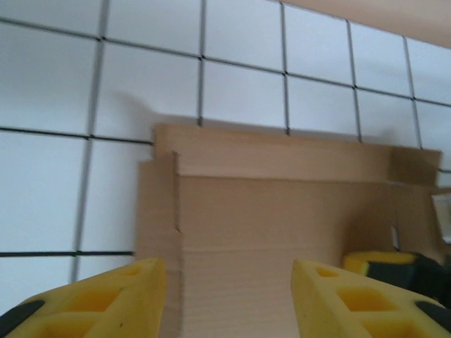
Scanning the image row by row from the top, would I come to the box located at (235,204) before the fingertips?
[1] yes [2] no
1
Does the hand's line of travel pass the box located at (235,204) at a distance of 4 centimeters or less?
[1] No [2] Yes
1
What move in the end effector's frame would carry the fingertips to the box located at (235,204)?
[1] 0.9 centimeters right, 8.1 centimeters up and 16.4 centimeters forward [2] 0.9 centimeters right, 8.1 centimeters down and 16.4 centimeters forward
2
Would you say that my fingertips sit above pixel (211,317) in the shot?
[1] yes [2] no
1
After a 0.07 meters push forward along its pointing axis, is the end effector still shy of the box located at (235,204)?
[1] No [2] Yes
2
